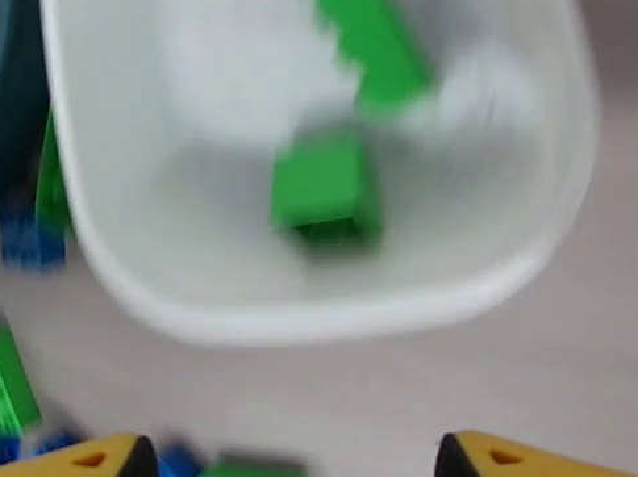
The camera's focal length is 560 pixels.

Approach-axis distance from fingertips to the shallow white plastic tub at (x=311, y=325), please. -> Around 2 inches
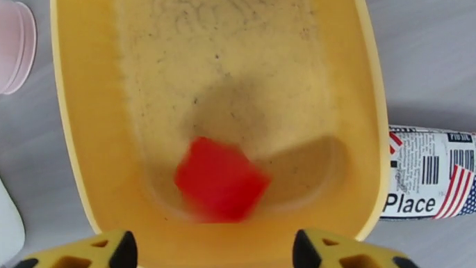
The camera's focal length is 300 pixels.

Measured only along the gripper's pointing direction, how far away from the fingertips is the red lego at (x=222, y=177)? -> Around 3 inches
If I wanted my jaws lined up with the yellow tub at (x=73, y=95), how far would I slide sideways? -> Left by 3 inches
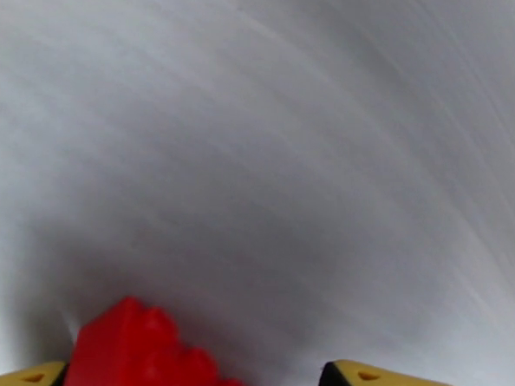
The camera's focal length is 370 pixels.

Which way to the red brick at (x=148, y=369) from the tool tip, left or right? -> Left
